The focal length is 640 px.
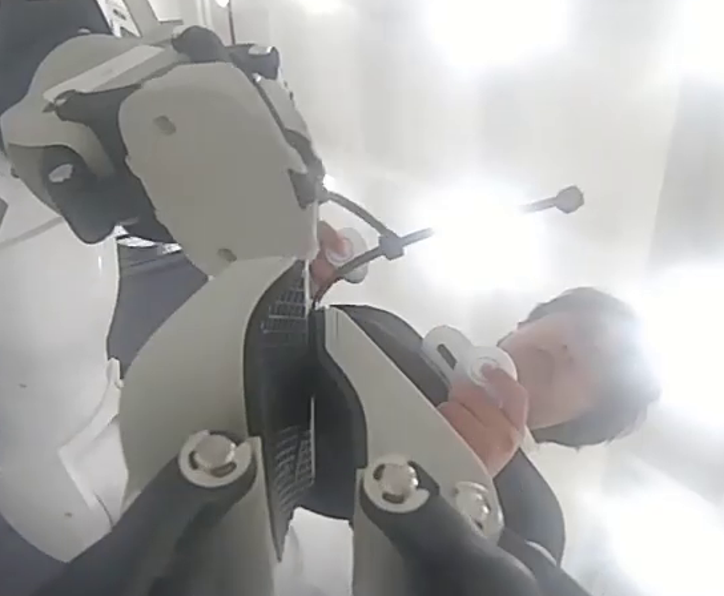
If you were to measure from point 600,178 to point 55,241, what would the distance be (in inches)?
238.35

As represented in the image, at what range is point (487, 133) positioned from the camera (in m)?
6.323

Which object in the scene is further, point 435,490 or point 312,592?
point 312,592

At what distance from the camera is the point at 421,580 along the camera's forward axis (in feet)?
0.261

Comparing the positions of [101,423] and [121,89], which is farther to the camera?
[101,423]

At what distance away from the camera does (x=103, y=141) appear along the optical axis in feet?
0.568

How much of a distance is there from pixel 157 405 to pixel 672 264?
6311mm

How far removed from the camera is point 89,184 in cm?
17.6

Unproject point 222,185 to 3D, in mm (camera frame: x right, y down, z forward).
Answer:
(-35, -28, 158)

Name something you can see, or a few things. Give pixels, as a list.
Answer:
- zip tie (477, 217)

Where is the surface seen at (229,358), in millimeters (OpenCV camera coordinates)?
(-21, 10, 100)

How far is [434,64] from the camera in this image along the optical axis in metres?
6.430

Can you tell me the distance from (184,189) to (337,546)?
32.1 cm

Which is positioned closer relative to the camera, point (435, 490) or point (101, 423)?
point (435, 490)

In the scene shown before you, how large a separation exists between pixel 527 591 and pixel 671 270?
6321 millimetres

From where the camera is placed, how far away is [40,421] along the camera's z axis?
15.50 inches

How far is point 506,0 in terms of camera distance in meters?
5.850

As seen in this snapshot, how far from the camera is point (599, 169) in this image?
5818 millimetres
